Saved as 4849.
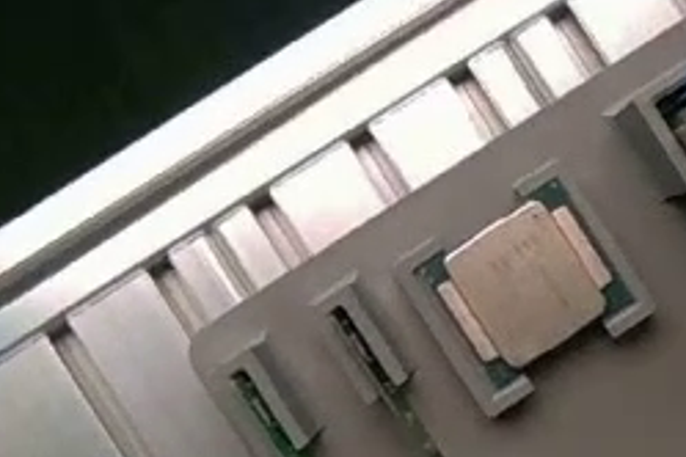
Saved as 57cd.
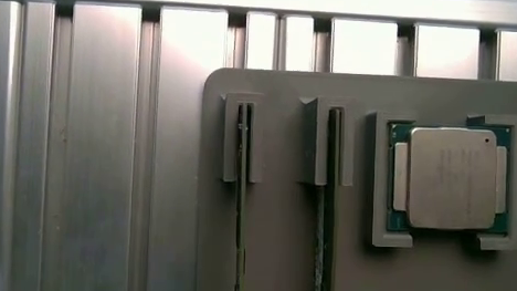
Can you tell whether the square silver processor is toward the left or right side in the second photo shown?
right
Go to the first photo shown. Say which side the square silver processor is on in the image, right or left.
right
